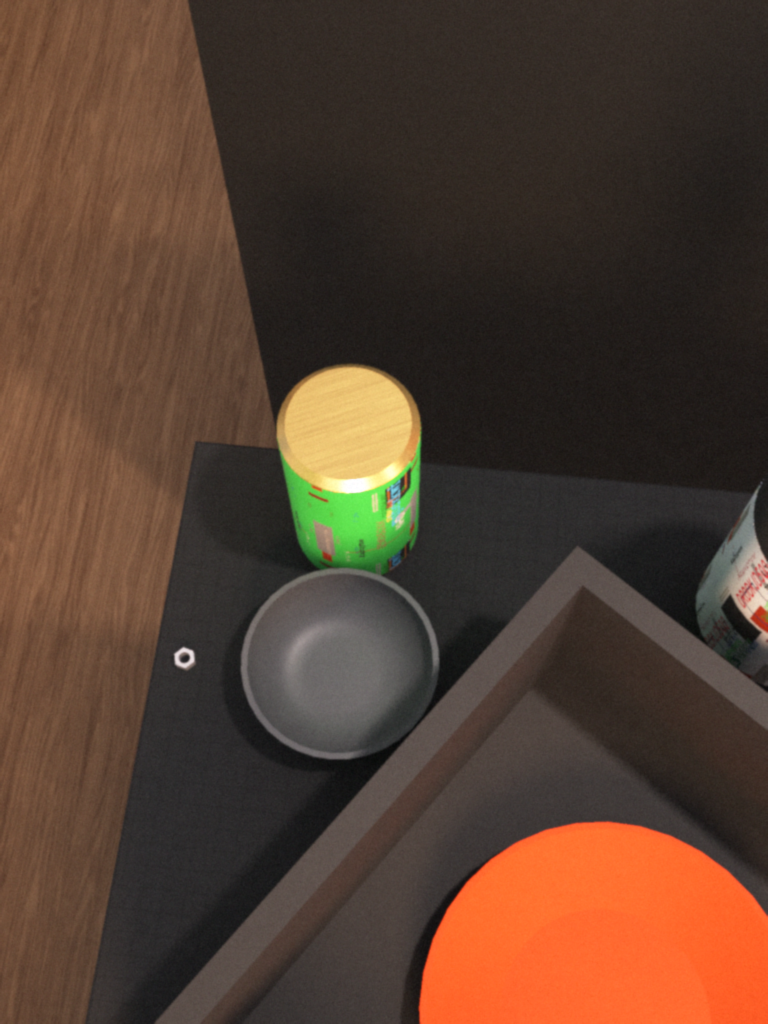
Seen from the camera, the point at (13,498) lies at a depth of 62.3 inches.
The nut seen at (183,653) and the bowl seen at (340,663) sit about 3.2 inches from each other.
The point at (311,965) sits 23.1 inches from the camera.
